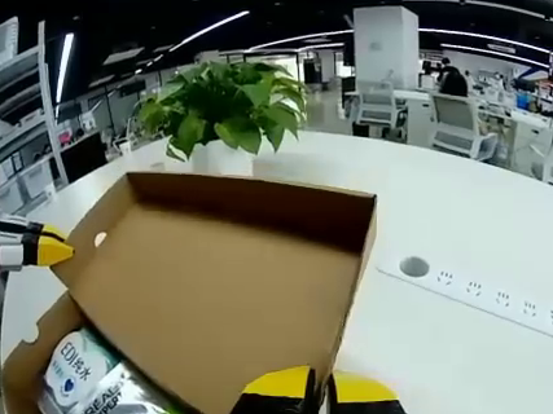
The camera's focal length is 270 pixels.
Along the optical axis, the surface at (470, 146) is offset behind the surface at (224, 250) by 157.7 cm.
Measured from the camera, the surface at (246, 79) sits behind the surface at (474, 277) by 23.1 cm.
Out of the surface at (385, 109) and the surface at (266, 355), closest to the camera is the surface at (266, 355).
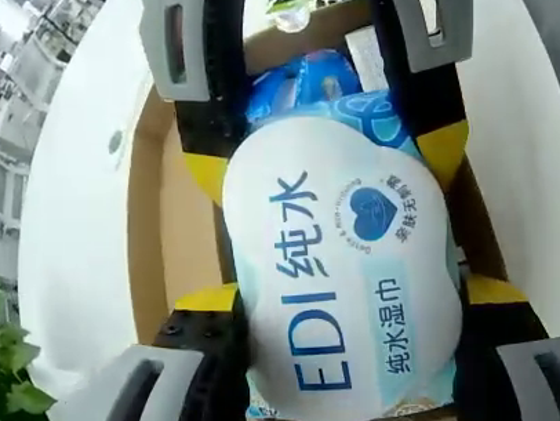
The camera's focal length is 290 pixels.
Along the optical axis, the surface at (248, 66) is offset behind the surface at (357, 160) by 14.1 cm.
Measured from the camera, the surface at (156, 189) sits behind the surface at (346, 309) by 22.5 cm.
